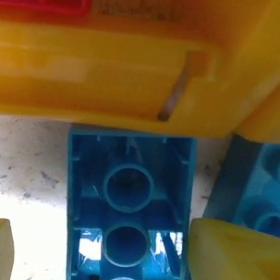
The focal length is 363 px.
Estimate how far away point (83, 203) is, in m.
0.097
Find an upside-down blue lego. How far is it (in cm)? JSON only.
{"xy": [130, 237], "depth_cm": 9.4}
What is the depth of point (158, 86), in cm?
6.8
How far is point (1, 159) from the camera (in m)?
0.114
